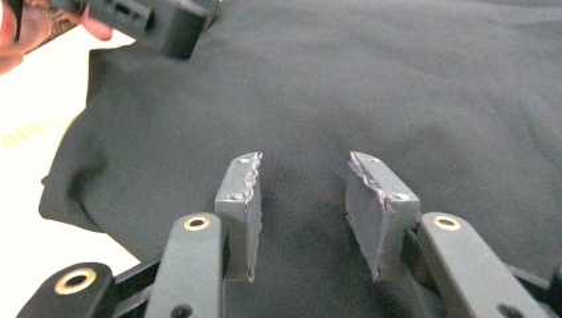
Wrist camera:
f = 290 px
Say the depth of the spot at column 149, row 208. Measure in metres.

Its depth is about 0.158 metres.

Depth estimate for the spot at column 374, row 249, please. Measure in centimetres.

Looks like 8.0 centimetres.

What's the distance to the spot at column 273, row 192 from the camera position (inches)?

Around 5.7 inches.

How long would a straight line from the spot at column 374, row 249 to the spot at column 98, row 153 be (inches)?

Approximately 6.9 inches.

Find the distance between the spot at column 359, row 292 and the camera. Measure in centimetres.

Its depth is about 11.0 centimetres.

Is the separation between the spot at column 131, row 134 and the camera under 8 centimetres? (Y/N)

N

